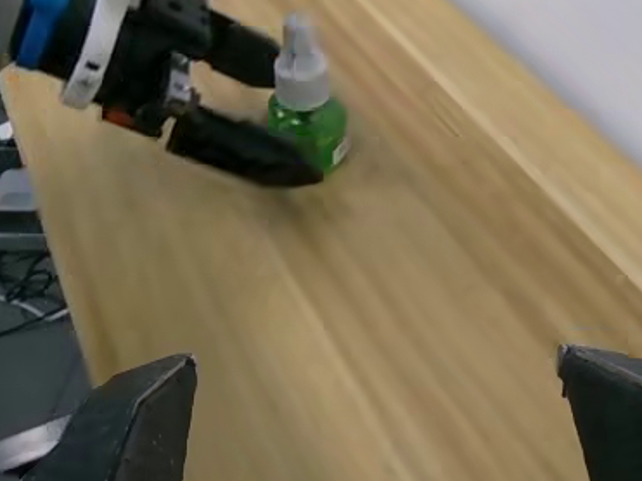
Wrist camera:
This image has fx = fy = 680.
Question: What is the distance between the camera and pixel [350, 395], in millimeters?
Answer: I'd say 287mm.

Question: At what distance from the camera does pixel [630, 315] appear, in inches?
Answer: 12in or so.

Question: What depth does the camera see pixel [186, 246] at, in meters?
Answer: Its depth is about 0.35m.

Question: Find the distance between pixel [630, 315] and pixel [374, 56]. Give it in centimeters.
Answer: About 24cm apart.

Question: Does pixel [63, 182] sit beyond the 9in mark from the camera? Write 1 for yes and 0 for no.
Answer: 1

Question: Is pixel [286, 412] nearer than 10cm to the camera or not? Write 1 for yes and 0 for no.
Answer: 0

